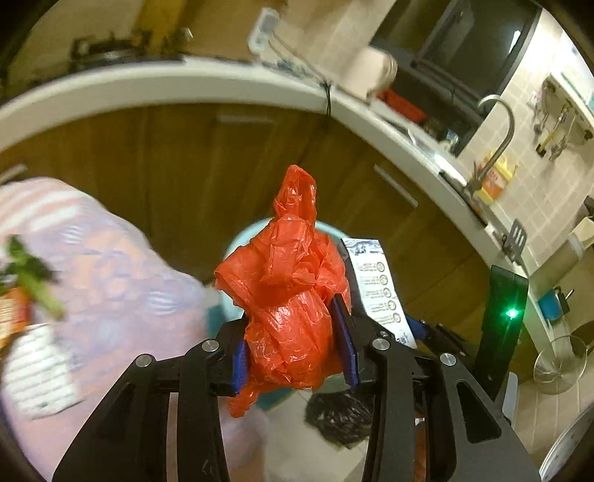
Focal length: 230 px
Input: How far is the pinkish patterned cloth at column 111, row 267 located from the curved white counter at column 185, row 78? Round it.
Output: Roughly 28 cm
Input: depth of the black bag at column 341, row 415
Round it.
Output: Roughly 66 cm
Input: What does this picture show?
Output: A black gripper holds a crumpled plastic bag in a kitchen with wooden cabinets, a pale counter and a cloth-covered surface on the left.
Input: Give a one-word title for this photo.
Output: Kitchen
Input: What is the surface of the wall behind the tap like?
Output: It is covered in small beige tiles with pale lines between them.
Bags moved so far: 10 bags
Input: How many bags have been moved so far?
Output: 10 bags
